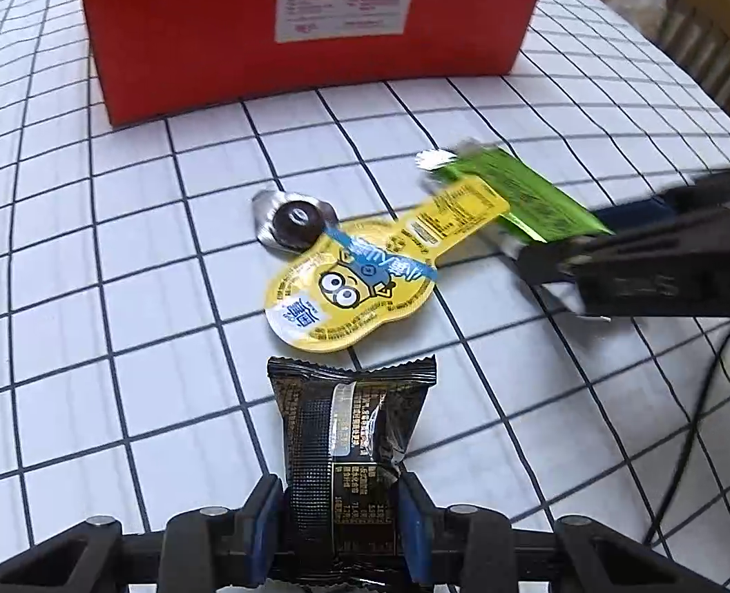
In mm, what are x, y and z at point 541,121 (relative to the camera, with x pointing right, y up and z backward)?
(118, 120, -321)

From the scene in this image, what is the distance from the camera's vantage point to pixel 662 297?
126 mm

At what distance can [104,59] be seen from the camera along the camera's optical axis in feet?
0.75

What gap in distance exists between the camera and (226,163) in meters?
0.26

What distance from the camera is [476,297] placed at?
0.23 metres

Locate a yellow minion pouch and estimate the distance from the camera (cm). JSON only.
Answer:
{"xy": [363, 284], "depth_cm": 20.4}

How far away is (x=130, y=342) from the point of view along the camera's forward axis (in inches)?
7.65

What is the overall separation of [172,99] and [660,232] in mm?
256

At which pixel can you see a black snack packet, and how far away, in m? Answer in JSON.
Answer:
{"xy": [347, 435], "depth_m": 0.140}

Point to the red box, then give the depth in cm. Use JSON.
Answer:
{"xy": [309, 14], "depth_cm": 25.6}

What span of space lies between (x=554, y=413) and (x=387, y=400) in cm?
9.2

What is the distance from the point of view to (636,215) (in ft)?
0.72

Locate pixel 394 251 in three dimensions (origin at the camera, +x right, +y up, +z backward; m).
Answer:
(0.012, 0.018, -0.211)

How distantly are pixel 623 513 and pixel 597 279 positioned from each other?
0.10 metres

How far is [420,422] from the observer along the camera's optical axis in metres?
0.19

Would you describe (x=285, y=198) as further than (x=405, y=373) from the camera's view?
Yes

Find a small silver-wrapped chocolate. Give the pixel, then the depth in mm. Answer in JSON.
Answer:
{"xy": [294, 221], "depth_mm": 227}

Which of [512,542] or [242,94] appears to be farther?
[242,94]

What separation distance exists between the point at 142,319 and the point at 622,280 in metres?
0.18

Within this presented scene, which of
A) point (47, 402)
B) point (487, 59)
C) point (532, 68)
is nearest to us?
point (47, 402)

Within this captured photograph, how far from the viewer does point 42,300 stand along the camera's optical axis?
0.656 ft
